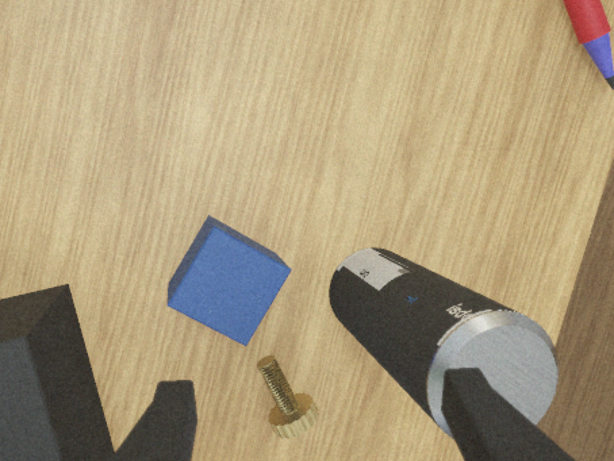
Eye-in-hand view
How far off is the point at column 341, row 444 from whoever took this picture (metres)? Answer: Depth: 0.336 m.
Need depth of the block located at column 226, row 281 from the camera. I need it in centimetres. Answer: 25.6 cm.
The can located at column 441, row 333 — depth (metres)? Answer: Its depth is about 0.196 m.
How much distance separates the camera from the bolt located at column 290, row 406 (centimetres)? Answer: Its depth is about 30.2 cm.
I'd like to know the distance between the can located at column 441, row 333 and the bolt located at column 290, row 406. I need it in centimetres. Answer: Somewhere around 13.6 cm.
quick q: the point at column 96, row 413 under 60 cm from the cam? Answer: yes
